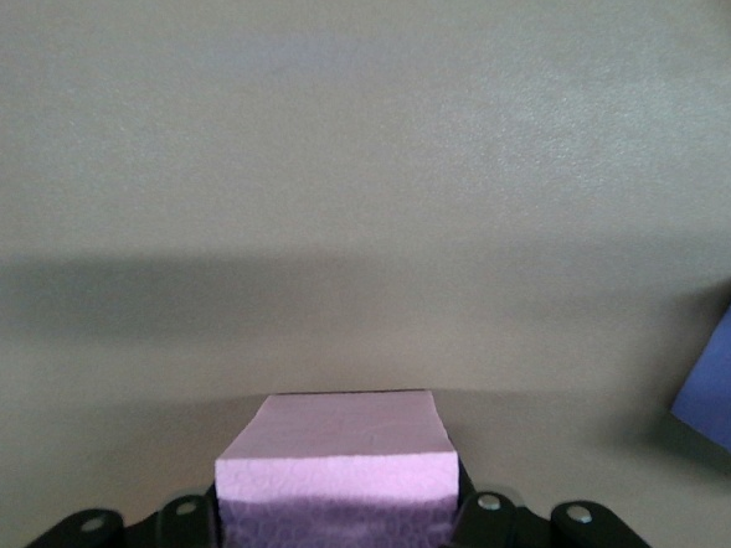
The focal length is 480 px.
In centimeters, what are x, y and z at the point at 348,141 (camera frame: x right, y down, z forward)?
(-0.6, -4.5, 16.4)

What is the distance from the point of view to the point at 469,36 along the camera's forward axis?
6.23 inches

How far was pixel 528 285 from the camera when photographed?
0.555ft

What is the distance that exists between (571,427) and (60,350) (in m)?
0.189

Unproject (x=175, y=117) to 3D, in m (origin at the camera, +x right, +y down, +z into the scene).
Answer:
(-0.064, -0.053, 0.163)

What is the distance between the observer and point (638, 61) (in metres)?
0.158

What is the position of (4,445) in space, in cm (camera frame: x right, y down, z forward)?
(-13.4, 6.4, 18.0)

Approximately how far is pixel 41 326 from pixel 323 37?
141 millimetres

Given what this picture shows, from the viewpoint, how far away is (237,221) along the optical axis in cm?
16.7

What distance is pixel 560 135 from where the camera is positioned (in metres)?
0.162

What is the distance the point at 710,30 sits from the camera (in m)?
0.157

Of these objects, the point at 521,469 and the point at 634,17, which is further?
the point at 521,469

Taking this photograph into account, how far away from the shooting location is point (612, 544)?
0.308 ft

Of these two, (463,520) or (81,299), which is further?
(81,299)

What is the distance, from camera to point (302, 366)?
6.84 inches

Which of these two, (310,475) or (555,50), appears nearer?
(310,475)

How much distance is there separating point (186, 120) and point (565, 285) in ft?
0.469

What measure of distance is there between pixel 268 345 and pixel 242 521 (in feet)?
0.226

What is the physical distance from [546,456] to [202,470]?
0.129 meters

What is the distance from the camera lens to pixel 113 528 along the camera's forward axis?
106mm

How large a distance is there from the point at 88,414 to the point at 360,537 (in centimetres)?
12.1
